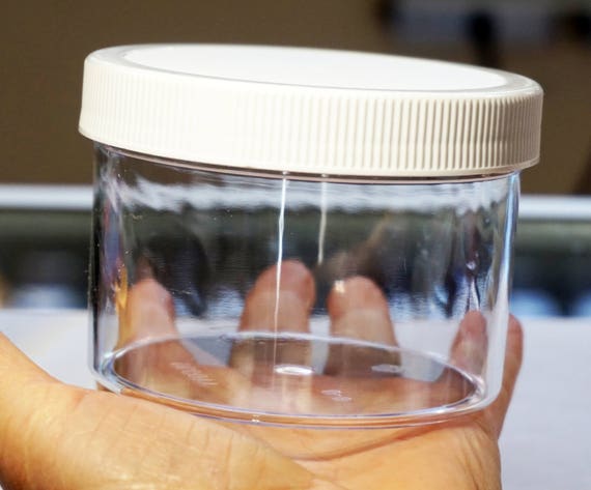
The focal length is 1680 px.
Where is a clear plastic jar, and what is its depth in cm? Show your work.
Pixel: (305, 235)
Edges: (96, 223), (510, 245)
Span in the image = √((510 − 96)² + (245 − 223)²) = 415 px
Real span ≈ 8.9 cm
Depth = focal length × real span ÷ span in the image = 1680 × 8.9 ÷ 415 = 36.0 cm
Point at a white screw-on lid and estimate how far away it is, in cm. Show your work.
Pixel: (310, 110)
Edges: (83, 94), (537, 125)
Span in the image = √((537 − 83)² + (125 − 94)²) = 455 px
Real span ≈ 8.6 cm
Depth = focal length × real span ÷ span in the image = 1680 × 8.6 ÷ 455 = 31.8 cm
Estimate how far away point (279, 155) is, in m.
0.310
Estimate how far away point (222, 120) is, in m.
0.310
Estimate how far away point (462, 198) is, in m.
0.359
